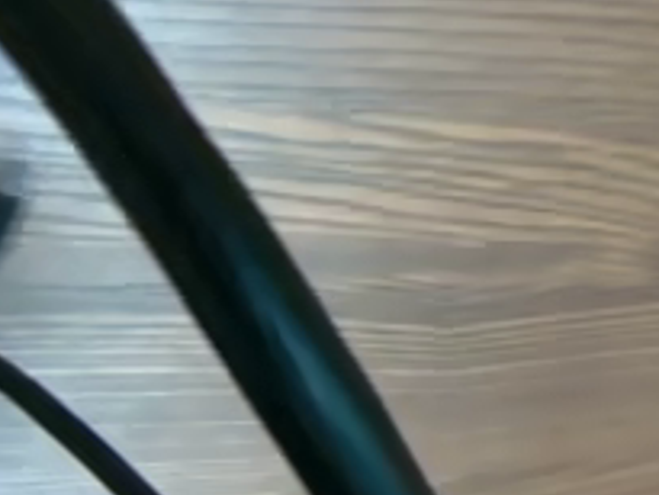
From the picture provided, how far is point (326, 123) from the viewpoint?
44.7 cm

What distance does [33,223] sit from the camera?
417 millimetres

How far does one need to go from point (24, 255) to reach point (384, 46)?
0.165 metres

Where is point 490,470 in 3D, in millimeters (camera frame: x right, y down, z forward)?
(78, 107, 496)

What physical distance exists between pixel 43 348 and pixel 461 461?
0.627 feet

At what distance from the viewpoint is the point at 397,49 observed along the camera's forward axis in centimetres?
45.2

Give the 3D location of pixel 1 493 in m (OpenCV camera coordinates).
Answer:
(-0.121, 0.094, 0.427)

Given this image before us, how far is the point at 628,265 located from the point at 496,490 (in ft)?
0.422

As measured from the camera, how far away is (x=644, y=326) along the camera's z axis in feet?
1.687

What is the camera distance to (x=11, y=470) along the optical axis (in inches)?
16.83

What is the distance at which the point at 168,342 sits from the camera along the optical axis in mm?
440

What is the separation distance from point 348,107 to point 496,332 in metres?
0.127

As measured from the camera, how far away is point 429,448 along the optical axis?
484 millimetres

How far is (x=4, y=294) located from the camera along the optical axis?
1.368 feet

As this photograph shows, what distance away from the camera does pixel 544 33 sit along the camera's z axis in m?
0.474

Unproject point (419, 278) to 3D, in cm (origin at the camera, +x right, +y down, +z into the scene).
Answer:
(4.2, 1.4, 47.0)

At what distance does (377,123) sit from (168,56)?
0.293 ft

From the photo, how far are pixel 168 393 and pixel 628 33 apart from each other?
26.6 cm
